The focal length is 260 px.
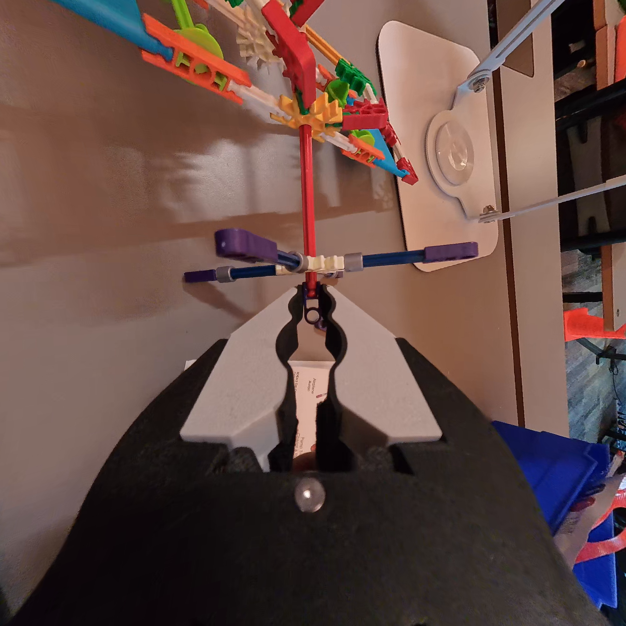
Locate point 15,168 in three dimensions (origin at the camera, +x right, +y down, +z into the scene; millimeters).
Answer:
(-143, -70, 127)

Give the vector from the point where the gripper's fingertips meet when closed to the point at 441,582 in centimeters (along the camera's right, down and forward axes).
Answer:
(1.9, 5.6, -11.3)

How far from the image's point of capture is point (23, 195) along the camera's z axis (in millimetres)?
128

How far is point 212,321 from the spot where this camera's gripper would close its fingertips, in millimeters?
73

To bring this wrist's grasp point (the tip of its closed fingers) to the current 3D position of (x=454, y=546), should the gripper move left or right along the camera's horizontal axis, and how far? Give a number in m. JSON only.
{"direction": "right", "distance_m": 0.023}

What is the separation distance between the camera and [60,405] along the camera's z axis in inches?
5.42

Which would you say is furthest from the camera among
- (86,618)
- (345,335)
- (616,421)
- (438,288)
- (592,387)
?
(616,421)

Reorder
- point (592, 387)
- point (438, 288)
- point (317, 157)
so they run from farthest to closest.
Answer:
point (592, 387) → point (438, 288) → point (317, 157)

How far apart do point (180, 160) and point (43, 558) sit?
0.230 m

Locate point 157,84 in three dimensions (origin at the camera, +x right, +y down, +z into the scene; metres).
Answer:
(-0.091, -0.134, 0.154)

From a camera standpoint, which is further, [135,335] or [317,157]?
[317,157]

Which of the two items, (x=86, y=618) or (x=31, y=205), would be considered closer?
(x=86, y=618)

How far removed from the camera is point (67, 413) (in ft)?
0.456

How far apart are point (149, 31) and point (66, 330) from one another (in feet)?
0.449

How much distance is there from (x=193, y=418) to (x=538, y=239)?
1.687ft

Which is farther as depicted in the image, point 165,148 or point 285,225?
point 285,225

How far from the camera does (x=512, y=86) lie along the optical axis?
1.130 feet

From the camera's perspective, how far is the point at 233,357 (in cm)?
8.5

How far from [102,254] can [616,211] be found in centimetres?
147.8

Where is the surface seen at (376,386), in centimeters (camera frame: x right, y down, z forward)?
(1.8, 2.1, 7.6)

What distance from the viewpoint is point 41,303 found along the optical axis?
0.133 meters

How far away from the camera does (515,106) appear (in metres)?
0.350

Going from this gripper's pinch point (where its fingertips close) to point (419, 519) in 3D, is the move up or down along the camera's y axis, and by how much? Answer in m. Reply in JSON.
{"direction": "down", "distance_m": 0.051}

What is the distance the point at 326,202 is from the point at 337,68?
80 millimetres

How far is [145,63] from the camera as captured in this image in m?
0.150

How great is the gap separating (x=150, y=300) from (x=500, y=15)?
51.5cm

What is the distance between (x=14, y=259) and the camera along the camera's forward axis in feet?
0.419
